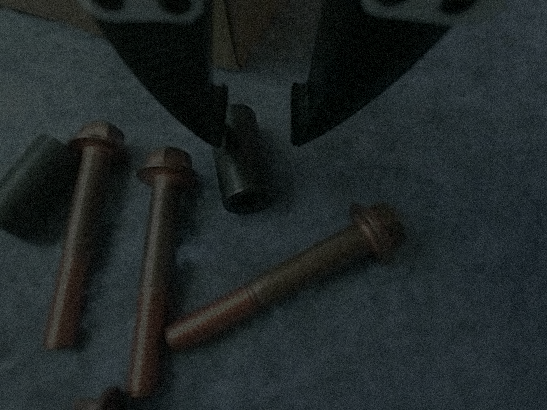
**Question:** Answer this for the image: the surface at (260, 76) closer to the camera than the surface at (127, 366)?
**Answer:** nope

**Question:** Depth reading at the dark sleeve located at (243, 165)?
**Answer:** 121 millimeters

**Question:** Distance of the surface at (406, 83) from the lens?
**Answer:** 143 millimeters

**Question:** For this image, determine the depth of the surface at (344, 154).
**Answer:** 134 millimeters

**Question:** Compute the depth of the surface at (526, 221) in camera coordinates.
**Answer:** 116 millimeters

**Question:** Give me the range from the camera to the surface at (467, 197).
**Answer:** 122 millimeters

